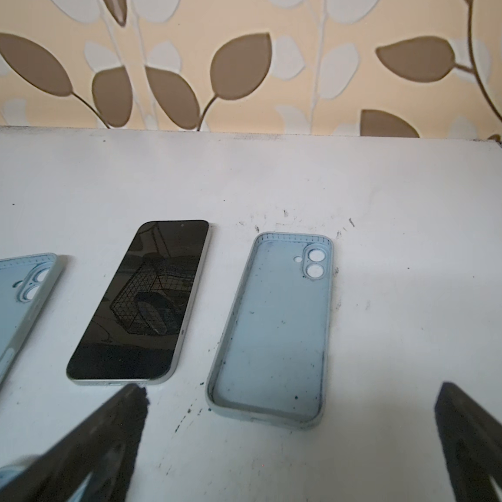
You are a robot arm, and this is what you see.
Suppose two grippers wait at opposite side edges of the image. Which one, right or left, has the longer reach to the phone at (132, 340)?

right

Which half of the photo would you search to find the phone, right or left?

left

